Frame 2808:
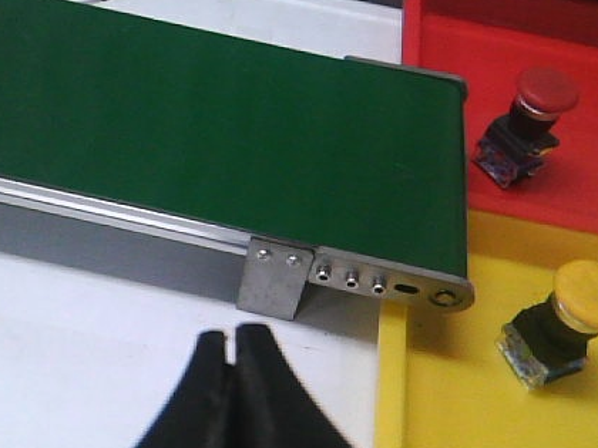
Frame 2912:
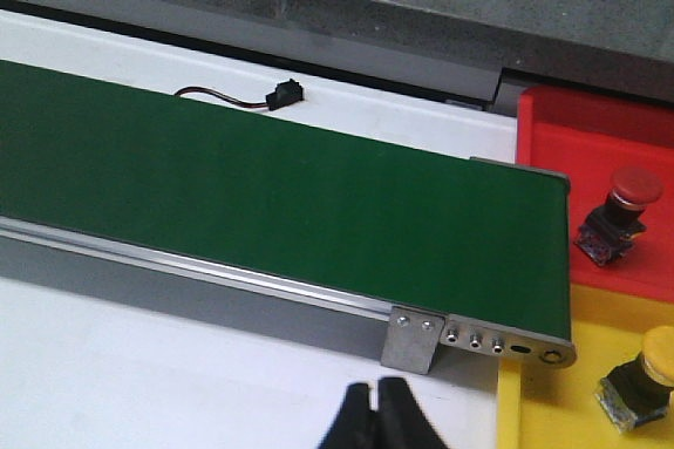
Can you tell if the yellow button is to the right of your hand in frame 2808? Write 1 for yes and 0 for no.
1
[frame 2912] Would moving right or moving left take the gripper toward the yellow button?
right
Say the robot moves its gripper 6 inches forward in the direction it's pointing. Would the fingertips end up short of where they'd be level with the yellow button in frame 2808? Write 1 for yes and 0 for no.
1
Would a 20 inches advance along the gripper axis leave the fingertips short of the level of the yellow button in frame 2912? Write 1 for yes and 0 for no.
0
